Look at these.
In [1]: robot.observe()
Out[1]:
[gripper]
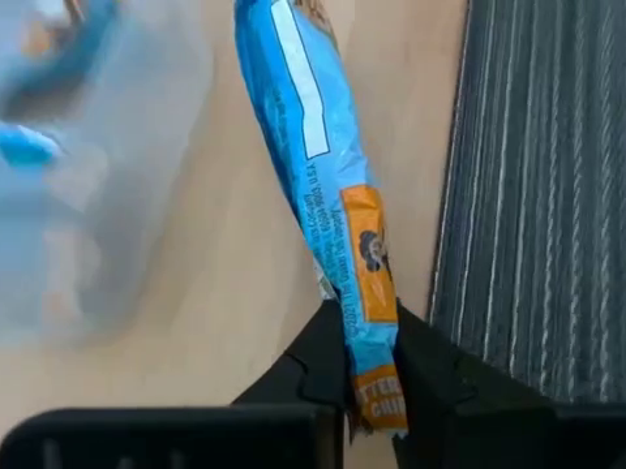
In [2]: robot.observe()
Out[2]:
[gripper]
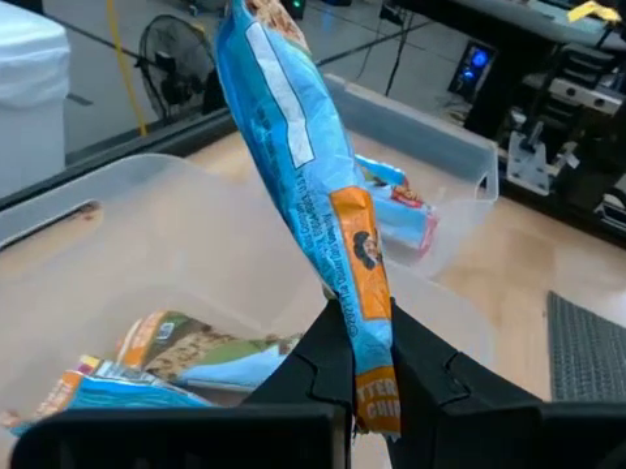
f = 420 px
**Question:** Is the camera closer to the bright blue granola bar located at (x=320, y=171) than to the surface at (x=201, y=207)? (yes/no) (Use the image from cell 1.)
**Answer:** yes

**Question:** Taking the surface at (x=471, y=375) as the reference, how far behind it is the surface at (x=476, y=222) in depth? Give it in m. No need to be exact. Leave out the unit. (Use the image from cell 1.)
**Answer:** 0.06

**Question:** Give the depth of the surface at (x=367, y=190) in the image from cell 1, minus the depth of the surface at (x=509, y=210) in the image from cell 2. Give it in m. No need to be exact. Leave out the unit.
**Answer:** -0.38

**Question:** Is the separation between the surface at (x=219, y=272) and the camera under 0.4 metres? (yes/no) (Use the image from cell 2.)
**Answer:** yes

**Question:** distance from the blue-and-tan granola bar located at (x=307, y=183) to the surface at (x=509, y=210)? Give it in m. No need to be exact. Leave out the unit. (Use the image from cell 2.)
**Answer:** 0.43

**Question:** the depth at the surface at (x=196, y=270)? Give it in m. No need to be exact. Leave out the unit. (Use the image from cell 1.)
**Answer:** 0.13

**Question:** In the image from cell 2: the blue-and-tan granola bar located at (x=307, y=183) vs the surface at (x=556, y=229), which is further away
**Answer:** surface at (x=556, y=229)

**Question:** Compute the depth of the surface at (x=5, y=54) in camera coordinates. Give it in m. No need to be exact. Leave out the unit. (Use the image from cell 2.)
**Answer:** 1.04

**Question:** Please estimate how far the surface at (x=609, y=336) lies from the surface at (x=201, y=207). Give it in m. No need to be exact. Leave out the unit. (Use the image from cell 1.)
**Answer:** 0.12

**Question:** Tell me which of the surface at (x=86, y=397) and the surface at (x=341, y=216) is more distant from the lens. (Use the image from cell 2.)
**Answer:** surface at (x=86, y=397)

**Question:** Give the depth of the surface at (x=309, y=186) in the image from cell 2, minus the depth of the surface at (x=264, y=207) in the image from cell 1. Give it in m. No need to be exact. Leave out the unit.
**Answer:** -0.04

